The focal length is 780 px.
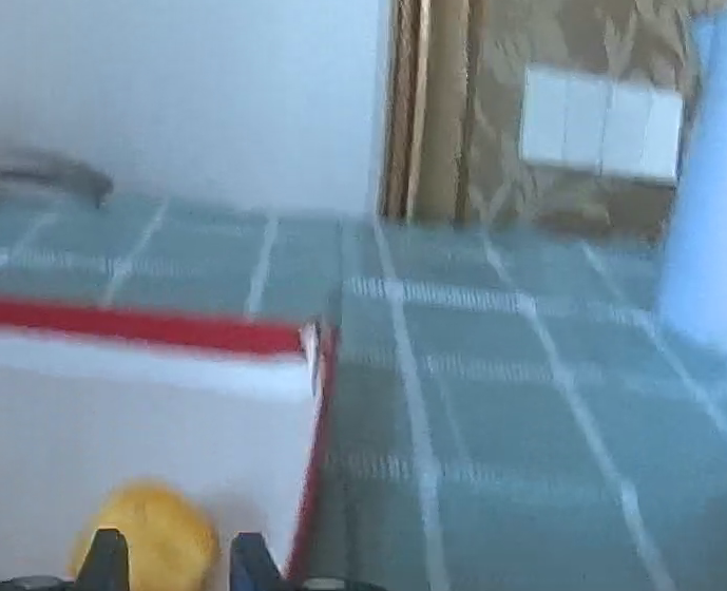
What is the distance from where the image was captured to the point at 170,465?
305mm

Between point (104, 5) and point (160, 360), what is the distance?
0.550m

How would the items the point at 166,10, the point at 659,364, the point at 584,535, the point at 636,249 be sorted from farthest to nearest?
the point at 166,10 → the point at 636,249 → the point at 659,364 → the point at 584,535

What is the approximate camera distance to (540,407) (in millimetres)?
399

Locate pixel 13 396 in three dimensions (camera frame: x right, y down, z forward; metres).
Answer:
(-0.161, 0.046, 0.337)

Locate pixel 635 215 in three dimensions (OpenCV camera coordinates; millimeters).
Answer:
(287, -85, 788)

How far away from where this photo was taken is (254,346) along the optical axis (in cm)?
36.6

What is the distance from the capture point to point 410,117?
2.389ft

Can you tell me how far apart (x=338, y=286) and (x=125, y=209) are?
8.96 inches

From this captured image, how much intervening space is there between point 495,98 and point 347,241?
232 millimetres

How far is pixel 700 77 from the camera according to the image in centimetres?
52.5

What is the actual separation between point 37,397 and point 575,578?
0.246m

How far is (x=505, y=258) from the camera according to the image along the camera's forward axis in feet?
2.068

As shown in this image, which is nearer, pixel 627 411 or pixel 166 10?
pixel 627 411

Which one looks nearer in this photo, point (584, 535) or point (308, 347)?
point (584, 535)

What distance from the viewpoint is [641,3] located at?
0.719 m

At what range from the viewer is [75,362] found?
1.191ft

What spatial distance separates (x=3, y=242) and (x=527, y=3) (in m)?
0.519

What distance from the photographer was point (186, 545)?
23.2cm

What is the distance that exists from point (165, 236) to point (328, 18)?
337mm

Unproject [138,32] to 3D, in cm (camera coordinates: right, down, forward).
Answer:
(-22.5, -28.2, 77.6)

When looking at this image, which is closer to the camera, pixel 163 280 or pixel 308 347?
pixel 308 347

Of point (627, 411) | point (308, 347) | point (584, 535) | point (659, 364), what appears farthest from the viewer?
point (659, 364)
